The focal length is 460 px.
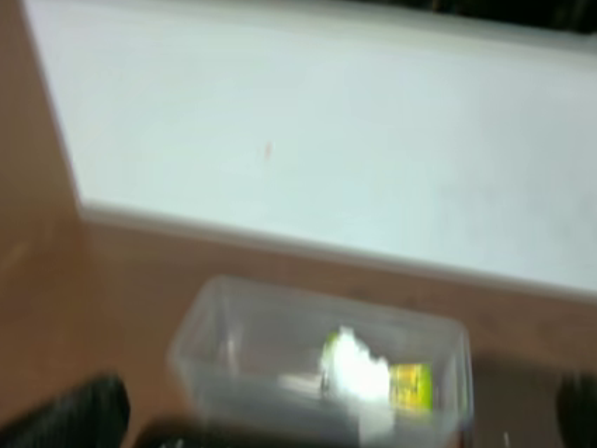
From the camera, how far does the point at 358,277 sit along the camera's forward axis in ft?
2.398

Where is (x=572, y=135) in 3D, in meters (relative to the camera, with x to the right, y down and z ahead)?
(0.373, -0.121, 0.587)

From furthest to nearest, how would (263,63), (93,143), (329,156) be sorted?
(93,143), (329,156), (263,63)

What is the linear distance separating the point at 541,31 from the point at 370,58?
222mm

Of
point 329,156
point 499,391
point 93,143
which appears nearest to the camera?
point 499,391

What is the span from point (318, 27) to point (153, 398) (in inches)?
19.80

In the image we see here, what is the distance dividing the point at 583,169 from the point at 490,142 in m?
0.138

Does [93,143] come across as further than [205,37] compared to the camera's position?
Yes

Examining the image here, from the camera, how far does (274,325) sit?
0.587m

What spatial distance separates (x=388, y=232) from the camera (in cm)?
74.3

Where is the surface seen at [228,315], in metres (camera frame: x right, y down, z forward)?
(-0.088, 0.117, 0.593)

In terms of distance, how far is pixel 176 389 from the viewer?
55.8 centimetres

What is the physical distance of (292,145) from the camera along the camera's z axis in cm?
70.1

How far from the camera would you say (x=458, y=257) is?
735 mm

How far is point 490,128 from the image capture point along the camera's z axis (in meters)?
0.611

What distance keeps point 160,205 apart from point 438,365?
539 mm

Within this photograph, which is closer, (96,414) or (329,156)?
(96,414)

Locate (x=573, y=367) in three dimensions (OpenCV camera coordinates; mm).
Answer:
(383, 200, 592)

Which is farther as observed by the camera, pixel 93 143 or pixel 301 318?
pixel 93 143

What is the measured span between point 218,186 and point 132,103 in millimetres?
177

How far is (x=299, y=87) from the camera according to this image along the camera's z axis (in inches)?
25.55

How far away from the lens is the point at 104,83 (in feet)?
2.371

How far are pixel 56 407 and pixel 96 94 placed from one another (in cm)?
74.8
